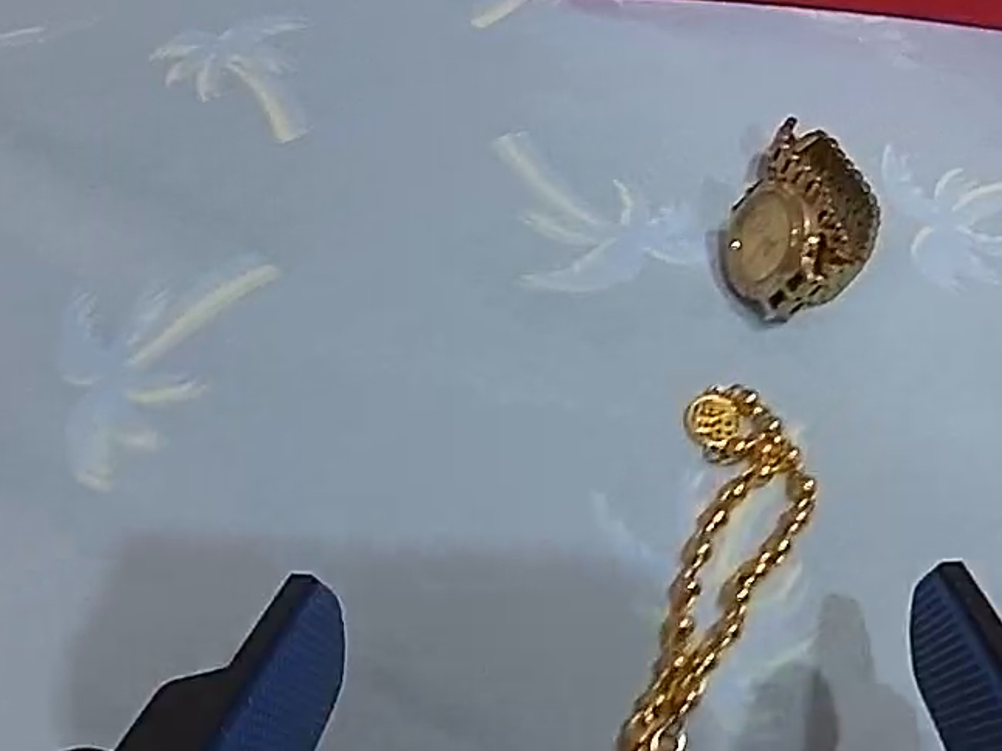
Could the gripper sweep through the whole left half of the photo and hit the gold watch?
Answer:
No.
Would tapping the gold watch from the right move it closer to the middle of the image?
Answer:
Yes.
